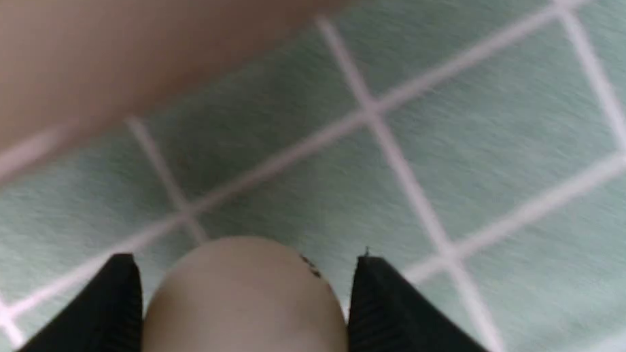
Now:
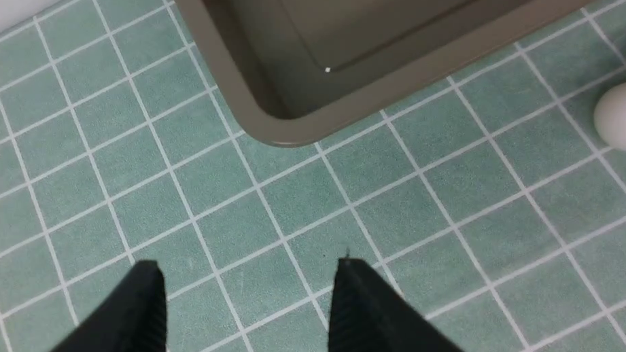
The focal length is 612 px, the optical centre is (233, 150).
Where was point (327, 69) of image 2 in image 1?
out of view
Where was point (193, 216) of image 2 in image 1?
out of view
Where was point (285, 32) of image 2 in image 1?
out of view
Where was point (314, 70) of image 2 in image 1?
out of view
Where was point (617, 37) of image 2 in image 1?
out of view
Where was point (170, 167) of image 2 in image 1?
out of view
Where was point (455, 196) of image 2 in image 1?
[479, 192]
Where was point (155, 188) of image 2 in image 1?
out of view
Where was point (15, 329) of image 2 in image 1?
out of view
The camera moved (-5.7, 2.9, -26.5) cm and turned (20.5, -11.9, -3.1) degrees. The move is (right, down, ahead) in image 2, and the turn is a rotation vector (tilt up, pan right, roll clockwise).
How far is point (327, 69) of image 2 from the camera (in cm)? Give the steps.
Same point in image 1: out of view, so can't triangulate
Depth ≈ 40.7 cm
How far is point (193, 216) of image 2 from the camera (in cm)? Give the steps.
Same point in image 1: out of view, so can't triangulate
Depth ≈ 40.2 cm
